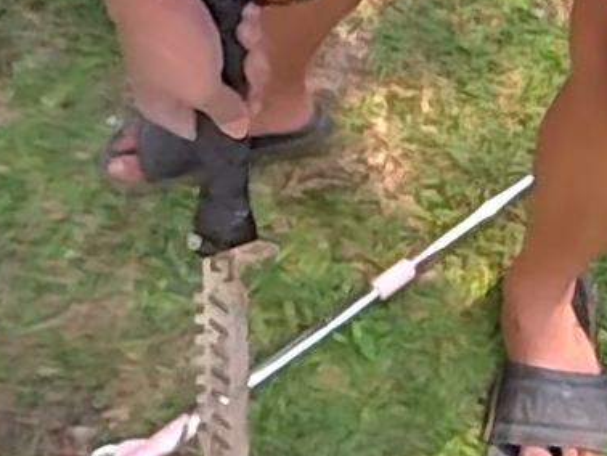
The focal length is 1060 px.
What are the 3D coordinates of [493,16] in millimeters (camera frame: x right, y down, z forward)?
(238, -264, 1307)

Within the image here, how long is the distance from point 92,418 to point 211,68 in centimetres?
61.4

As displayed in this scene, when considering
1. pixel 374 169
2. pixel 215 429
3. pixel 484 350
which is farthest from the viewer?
pixel 374 169

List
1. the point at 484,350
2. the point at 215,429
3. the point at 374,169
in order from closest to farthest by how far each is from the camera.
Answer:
the point at 215,429, the point at 484,350, the point at 374,169

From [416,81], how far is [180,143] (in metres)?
0.30

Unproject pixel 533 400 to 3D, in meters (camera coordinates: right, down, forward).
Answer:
(0.225, 0.168, 1.031)

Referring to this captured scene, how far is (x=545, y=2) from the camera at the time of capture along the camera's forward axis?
1.30 meters

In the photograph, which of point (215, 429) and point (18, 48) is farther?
point (18, 48)

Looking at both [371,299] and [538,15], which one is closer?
[371,299]

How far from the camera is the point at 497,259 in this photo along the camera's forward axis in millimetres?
1146

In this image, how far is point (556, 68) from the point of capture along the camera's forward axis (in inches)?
49.50

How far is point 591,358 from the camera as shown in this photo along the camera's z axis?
41.76 inches

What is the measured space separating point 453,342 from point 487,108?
0.31 meters

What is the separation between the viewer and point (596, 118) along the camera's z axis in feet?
2.34

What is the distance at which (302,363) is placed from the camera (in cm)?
111.3

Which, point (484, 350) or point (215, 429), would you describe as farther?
point (484, 350)

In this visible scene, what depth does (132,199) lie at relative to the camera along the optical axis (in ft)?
3.95

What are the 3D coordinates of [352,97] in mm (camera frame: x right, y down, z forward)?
(60, -159, 1285)

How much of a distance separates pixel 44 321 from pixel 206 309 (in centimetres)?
47.7

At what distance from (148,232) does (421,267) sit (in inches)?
11.86

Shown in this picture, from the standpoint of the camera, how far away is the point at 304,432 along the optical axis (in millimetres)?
1079

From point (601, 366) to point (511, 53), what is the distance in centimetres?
41.8

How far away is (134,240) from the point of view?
3.883 ft
